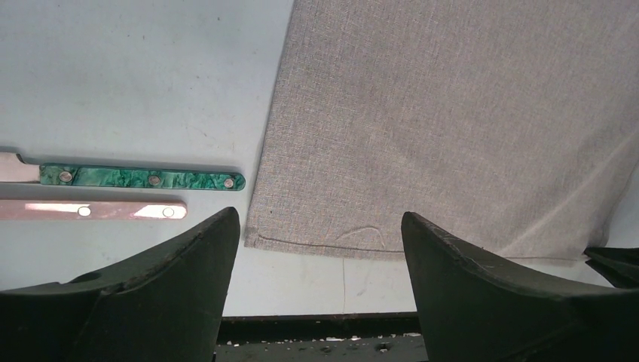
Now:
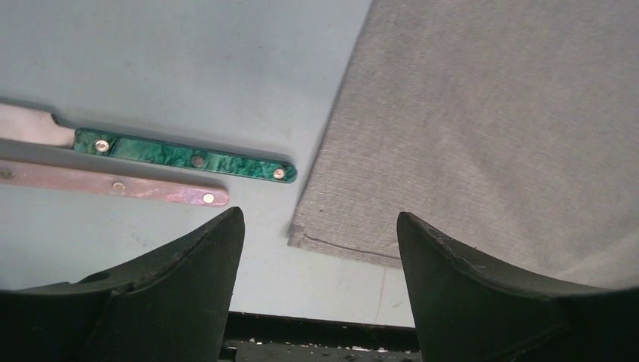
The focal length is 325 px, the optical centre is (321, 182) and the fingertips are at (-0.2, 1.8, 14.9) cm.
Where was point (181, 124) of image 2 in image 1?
[135, 149]
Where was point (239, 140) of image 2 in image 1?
[188, 158]
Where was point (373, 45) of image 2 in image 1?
[294, 64]
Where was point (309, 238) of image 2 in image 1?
[264, 238]
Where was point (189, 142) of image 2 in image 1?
[144, 164]
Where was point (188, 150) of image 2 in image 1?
[144, 171]
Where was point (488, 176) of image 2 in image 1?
[418, 163]
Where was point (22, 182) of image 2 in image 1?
out of view
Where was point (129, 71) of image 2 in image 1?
[84, 110]
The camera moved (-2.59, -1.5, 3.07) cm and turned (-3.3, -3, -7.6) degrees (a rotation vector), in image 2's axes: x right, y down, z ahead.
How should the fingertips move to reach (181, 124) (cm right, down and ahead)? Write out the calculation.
In image 1: (135, 149)
Lens distortion: small
Corrected for the turn = (135, 149) rotated by (3.3, 3, 7.6) degrees = (162, 108)
Shift in x = 162 − 181 = -19 px
Pixels from centre = 162 − 321 = -159 px
Depth = (focal length × move right − pixels from centre × move ahead) ÷ shift = (325 × (-2.59) − (-159) × 3.07) ÷ (-19) = (-841.75 − (-488.13)) ÷ (-19) = -353.62 ÷ (-19) = 18.6 cm
Right of the camera = (x − centre x) × depth ÷ focal length = (181 − 321) × 18.6 ÷ 325 = -8.0 cm
Down from the camera = (y − centre y) × depth ÷ focal length = (124 − 182) × 18.6 ÷ 325 = -3.3 cm
Offset = (right, down, depth) − fingertips = (-8.0, -3.3, 18.6) − (-0.2, 1.8, 14.9) = (-7.8, -5.1, 3.7) cm
Would closing now pinch that exact spot? no
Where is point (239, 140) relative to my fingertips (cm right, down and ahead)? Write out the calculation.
In image 1: (188, 158)
Lens distortion: small
Corrected for the turn = (188, 158) rotated by (3.3, 3, 7.6) degrees = (212, 124)
Shift in x = 212 − 239 = -27 px
Pixels from centre = 212 − 321 = -109 px
Depth = (focal length × move right − pixels from centre × move ahead) ÷ shift = (325 × (-2.59) − (-109) × 3.07) ÷ (-27) = (-841.75 − (-334.63)) ÷ (-27) = -507.12 ÷ (-27) = 18.8 cm
Right of the camera = (x − centre x) × depth ÷ focal length = (239 − 321) × 18.8 ÷ 325 = -4.7 cm
Down from the camera = (y − centre y) × depth ÷ focal length = (140 − 182) × 18.8 ÷ 325 = -2.4 cm
Offset = (right, down, depth) − fingertips = (-4.7, -2.4, 18.8) − (-0.2, 1.8, 14.9) = (-4.5, -4.2, 3.9) cm
Would closing now pinch that exact spot? no
